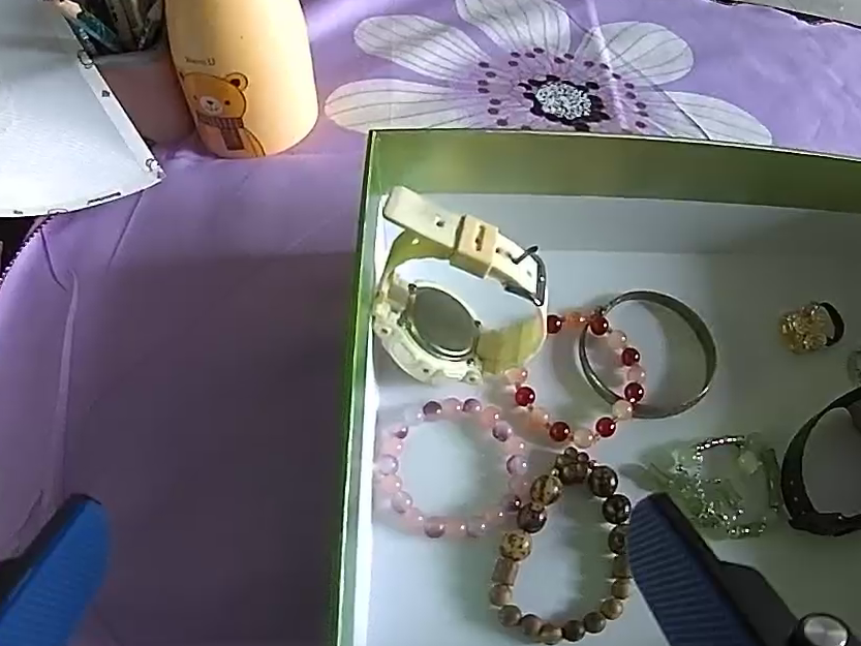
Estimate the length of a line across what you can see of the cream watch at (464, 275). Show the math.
Physical size ≈ 6.1 cm
Edge pixels: (452, 379), (471, 215)
Size in pixels = √((471 − 452)² + (379 − 215)²) = 165 px
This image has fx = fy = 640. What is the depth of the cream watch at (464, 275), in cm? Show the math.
Depth = focal length × physical size / size in pixels = 640 × 6.1 / 165 = 23.7 cm
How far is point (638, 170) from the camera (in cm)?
23.3
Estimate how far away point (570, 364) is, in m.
0.250
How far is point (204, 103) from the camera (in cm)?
30.1
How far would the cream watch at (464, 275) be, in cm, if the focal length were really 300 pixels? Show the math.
Depth = focal length × physical size / size in pixels = 300 × 6.1 / 165 = 11.1 cm
